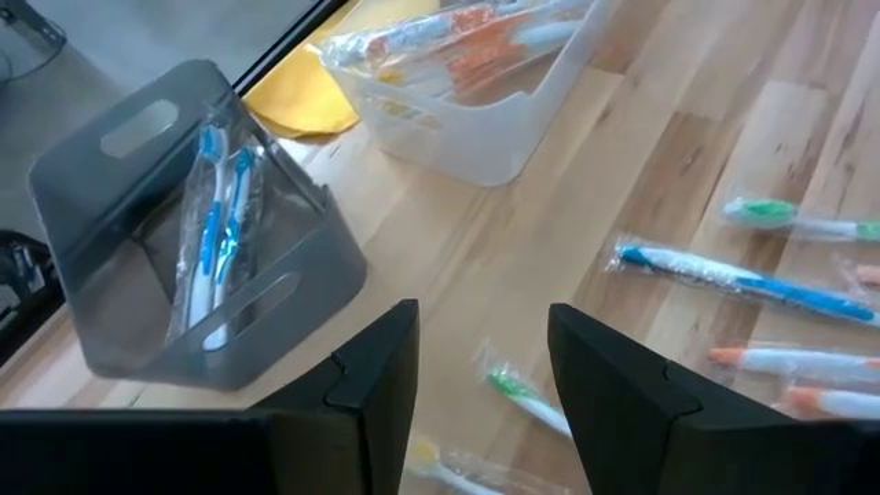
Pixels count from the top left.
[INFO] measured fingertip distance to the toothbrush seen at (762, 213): 22.4 cm.
